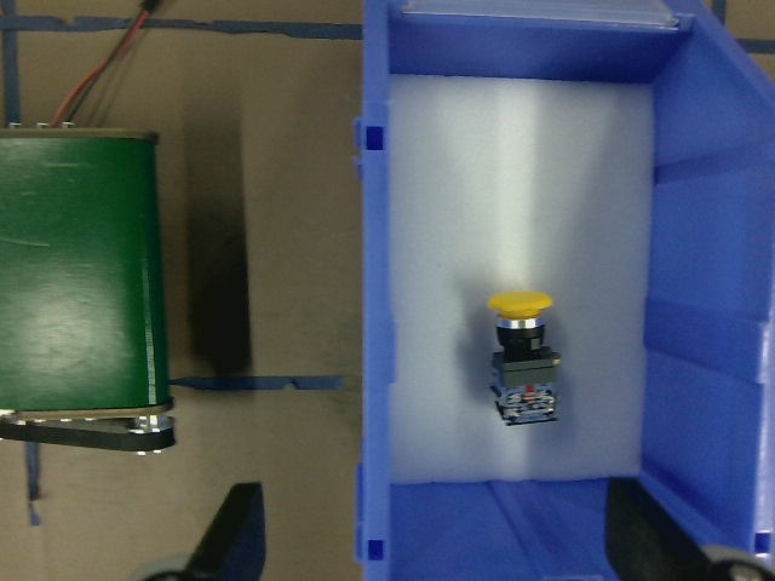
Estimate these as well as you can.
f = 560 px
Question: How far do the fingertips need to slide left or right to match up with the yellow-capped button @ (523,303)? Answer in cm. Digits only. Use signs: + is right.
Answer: 7.0

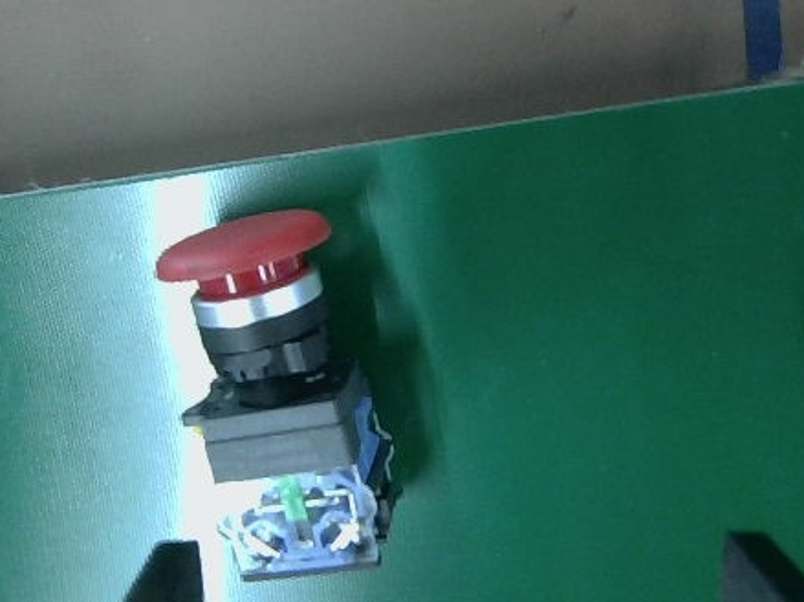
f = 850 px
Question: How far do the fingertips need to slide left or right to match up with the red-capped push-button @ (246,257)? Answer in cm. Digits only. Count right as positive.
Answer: -4.3

